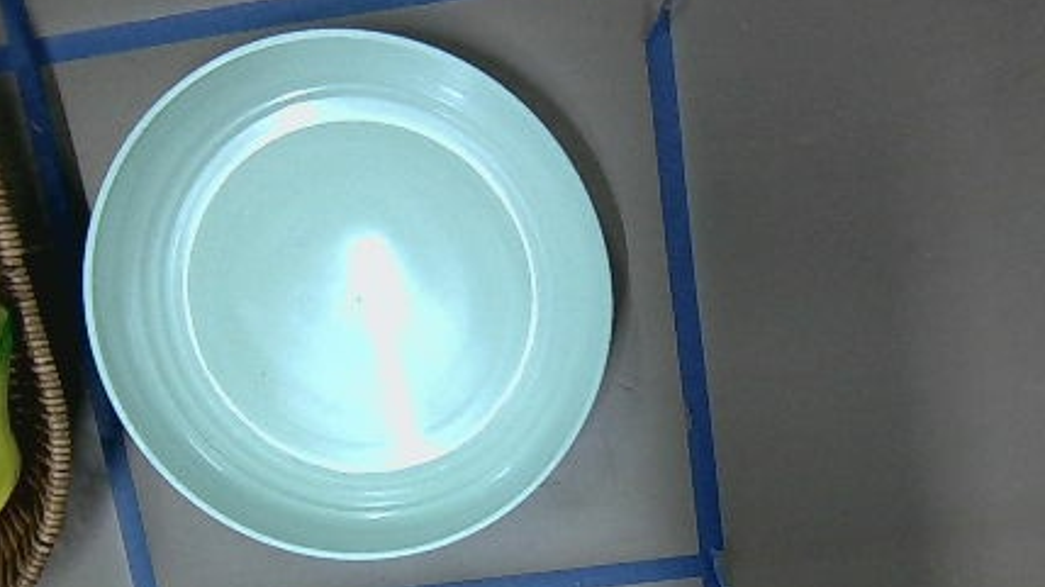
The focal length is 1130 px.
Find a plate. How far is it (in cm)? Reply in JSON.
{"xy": [349, 274], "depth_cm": 43.5}
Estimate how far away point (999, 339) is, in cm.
43.8
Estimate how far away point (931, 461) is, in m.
0.449
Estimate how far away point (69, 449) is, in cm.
41.5
